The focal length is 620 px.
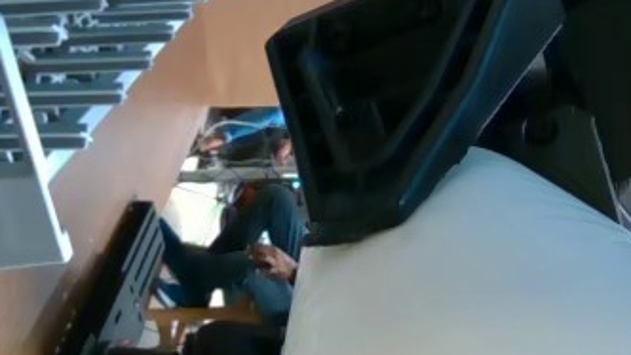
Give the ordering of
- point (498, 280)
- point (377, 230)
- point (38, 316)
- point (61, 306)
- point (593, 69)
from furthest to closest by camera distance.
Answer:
point (61, 306) → point (38, 316) → point (593, 69) → point (377, 230) → point (498, 280)

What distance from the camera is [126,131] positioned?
1.917 ft

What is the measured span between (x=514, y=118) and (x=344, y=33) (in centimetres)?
4.8

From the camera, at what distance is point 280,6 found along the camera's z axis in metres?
0.827

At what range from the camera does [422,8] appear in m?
0.145

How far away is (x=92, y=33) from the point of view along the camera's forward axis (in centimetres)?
43.4

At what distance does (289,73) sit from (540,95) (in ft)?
0.207

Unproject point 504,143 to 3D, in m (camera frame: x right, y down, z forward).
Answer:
(0.048, -0.009, 0.162)

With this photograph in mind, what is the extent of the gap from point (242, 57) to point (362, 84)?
73.0cm

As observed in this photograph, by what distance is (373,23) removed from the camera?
0.151 m

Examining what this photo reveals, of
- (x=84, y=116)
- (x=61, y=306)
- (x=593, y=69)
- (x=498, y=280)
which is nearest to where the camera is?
(x=498, y=280)

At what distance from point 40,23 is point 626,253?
0.858 feet

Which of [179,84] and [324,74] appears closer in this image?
[324,74]

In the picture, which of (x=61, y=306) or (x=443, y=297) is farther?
(x=61, y=306)

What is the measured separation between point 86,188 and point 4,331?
0.151 metres

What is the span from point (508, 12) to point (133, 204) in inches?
20.67

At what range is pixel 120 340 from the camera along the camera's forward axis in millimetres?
492

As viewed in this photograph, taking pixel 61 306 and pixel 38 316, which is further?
pixel 61 306

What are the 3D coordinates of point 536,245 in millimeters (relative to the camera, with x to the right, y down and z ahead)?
(31, 10, 88)

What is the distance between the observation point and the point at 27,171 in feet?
0.784

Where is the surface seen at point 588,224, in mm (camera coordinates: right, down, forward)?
(41, 7, 96)

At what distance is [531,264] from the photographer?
0.083 metres

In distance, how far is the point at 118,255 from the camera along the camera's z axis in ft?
1.742
